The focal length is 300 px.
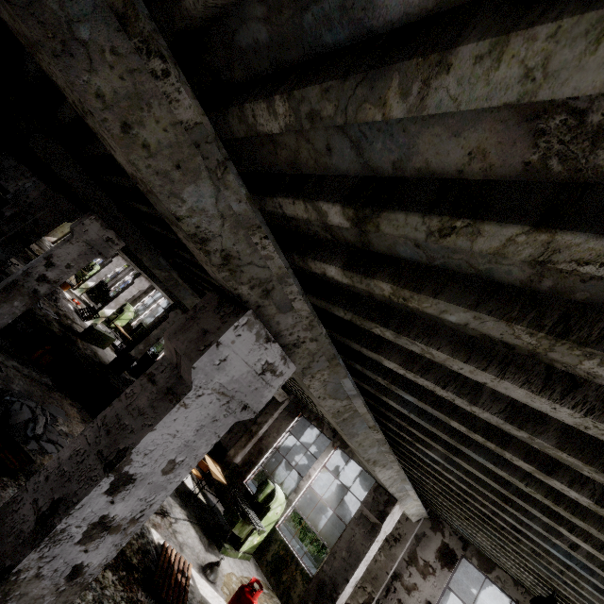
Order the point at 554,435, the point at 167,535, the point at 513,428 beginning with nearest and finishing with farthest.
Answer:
the point at 554,435, the point at 513,428, the point at 167,535

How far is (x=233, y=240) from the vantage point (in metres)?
1.93

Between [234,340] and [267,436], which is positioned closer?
[234,340]

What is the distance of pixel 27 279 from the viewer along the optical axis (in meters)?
5.89

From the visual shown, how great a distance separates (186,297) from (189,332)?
6.45 m

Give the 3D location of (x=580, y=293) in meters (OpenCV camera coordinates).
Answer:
(1.10, -0.04, 1.19)

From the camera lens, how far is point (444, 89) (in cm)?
86

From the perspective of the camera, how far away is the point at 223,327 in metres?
2.09

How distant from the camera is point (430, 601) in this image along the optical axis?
7.30 metres

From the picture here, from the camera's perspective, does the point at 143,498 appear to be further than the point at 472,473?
No

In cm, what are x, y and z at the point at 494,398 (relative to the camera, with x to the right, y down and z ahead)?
(132, 66, 207)

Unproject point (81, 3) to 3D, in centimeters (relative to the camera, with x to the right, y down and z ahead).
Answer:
(-86, -116, 117)

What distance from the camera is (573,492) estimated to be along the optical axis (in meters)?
2.04

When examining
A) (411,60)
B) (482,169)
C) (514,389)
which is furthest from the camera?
(514,389)

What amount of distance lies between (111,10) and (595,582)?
19.2 ft

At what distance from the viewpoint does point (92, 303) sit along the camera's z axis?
23.6 m

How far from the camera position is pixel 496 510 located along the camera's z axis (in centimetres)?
369

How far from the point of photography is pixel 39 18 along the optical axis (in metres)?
1.16

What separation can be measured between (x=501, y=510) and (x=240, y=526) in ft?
23.7

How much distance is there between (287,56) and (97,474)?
2.49m

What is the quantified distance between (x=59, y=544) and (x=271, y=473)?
71.9ft

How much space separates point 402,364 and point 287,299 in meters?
1.11
